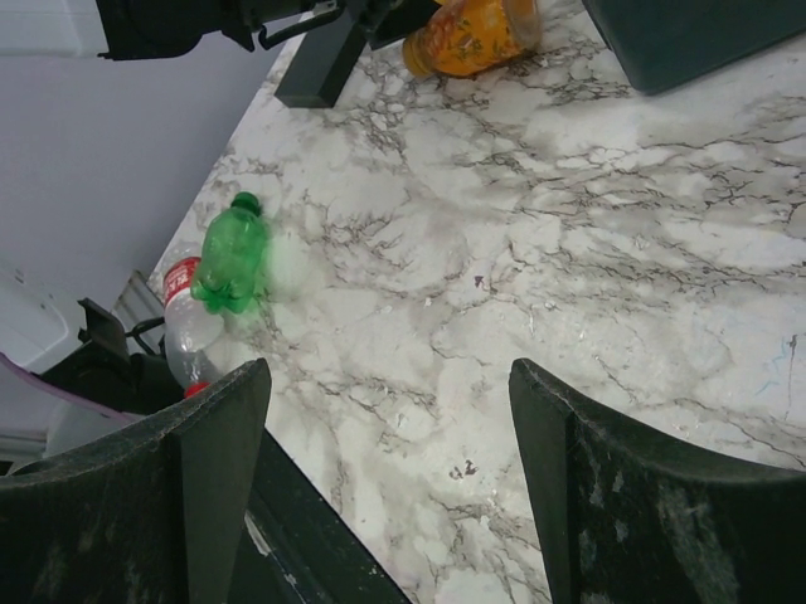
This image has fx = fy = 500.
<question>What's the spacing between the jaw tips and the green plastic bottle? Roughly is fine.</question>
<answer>39 centimeters.</answer>
